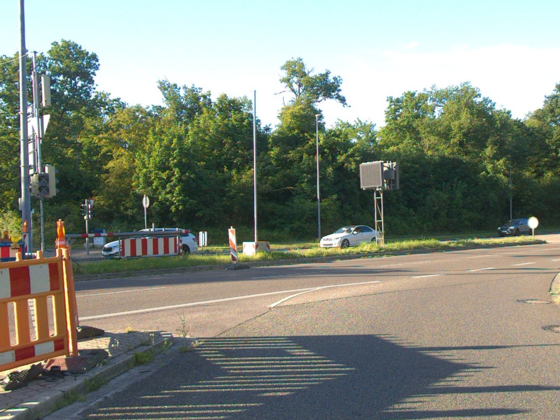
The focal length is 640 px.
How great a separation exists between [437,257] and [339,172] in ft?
117

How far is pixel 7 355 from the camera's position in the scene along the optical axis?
19.2ft

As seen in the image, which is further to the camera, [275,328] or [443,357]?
[275,328]

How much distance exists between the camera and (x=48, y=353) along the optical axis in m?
6.11

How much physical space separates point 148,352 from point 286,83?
2765 inches

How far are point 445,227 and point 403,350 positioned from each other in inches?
2378

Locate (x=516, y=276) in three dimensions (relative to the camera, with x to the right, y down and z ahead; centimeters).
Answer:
(636, 171, 1682)

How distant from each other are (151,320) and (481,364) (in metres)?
5.25

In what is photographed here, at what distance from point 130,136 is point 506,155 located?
137 ft

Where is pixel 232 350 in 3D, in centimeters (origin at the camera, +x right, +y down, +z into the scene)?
(-56, 158, 753)

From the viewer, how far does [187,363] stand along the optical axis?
7.04 meters

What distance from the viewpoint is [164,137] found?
49.9 m

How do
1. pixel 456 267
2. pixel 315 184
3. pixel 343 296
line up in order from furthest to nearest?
pixel 315 184 → pixel 456 267 → pixel 343 296

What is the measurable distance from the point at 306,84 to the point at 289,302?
210 ft

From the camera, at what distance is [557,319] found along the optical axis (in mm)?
9585

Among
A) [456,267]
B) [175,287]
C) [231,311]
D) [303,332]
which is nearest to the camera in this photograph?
[303,332]

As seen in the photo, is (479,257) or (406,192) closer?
(479,257)

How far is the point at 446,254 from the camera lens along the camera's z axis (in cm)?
2626

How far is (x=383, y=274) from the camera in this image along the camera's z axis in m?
17.9

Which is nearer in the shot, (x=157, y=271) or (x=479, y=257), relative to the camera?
(x=157, y=271)

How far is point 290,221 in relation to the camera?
54915 millimetres

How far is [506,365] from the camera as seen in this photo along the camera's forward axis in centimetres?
663

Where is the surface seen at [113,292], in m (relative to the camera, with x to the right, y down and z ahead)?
(-3.78, 1.78, 14.75)
